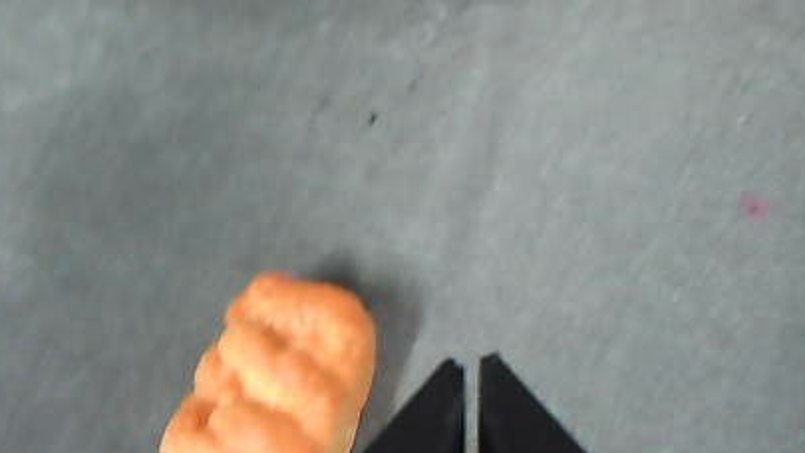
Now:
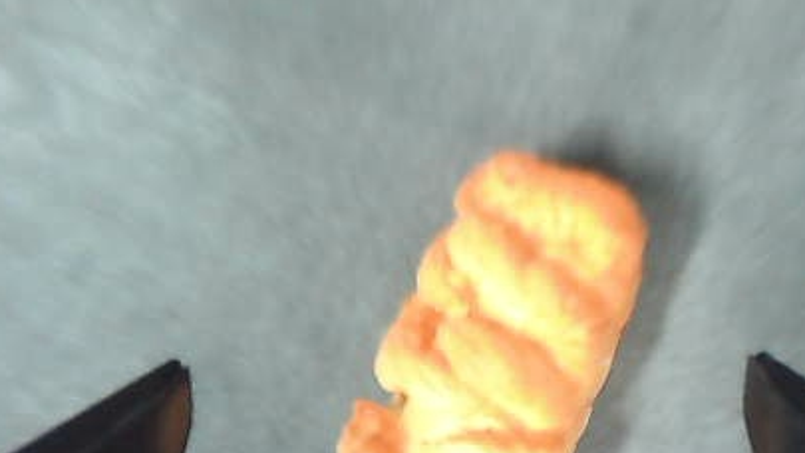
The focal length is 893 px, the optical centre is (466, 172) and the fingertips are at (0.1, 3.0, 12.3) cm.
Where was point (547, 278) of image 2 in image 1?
[293, 362]
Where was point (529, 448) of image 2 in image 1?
out of view
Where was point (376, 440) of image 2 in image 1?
out of view
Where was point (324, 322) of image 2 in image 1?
[119, 435]
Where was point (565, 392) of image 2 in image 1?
[310, 451]
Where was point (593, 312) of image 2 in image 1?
[329, 386]
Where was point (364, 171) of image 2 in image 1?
[155, 305]
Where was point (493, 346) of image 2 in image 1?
[254, 422]
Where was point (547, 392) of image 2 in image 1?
[295, 452]
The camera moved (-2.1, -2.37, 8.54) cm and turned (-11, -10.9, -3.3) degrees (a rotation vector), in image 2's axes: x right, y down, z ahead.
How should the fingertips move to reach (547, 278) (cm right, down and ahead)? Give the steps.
Match in image 1: (293, 362)
Lens distortion: small
With the camera's turn undone = (293, 362) rotated by (11, 10.9, 3.3) degrees = (462, 180)
Disparity in y = 180 - 278 = -98 px
Pixels from centre = 180 - 172 = 8 px
Depth = (focal length * move down - pixels from centre * move ahead) / disparity = (893 * (-2.37) - 8 * 8.54) / (-98) = (-2116.41 - 68.32) / (-98) = -2184.73 / (-98) = 22.3 cm
Right of the camera = (x - centre x) * depth / focal length = (547 - 466) * 22.3 / 893 = 2.0 cm
Down from the camera = (y - centre y) * depth / focal length = (278 - 172) * 22.3 / 893 = 2.6 cm
Offset = (right, down, depth) - fingertips = (2.0, 2.6, 22.3) - (0.1, 3.0, 12.3) = (1.9, -0.4, 10.0) cm
Would the fingertips close on that exact spot? no
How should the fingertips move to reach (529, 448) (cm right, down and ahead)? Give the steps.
Match in image 1: out of view, so can't triangulate
Estimated depth: about 22.4 cm
Right of the camera = (x - centre x) * depth / focal length = (529 - 466) * 22.4 / 893 = 1.6 cm
Down from the camera = (y - centre y) * depth / focal length = (448 - 172) * 22.4 / 893 = 6.9 cm
Offset = (right, down, depth) - fingertips = (1.6, 6.9, 22.4) - (0.1, 3.0, 12.3) = (1.5, 3.9, 10.1) cm
Would the fingertips close on that exact spot? no
